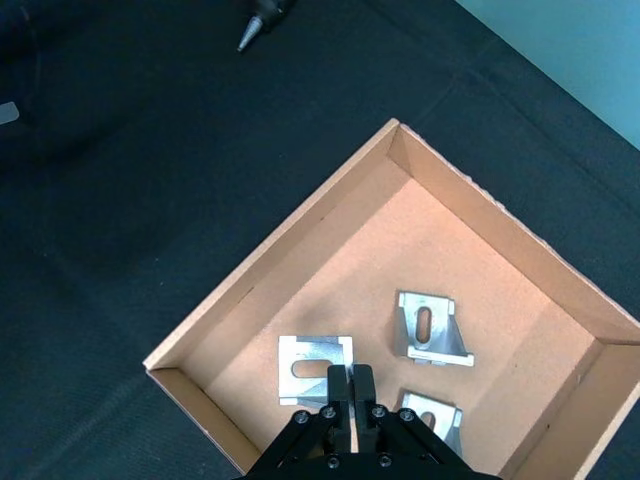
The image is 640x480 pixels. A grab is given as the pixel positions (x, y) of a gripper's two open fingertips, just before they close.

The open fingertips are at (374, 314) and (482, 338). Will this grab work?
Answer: Yes

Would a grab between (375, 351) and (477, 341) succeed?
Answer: Yes

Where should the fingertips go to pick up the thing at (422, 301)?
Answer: [[375, 332], [476, 345]]

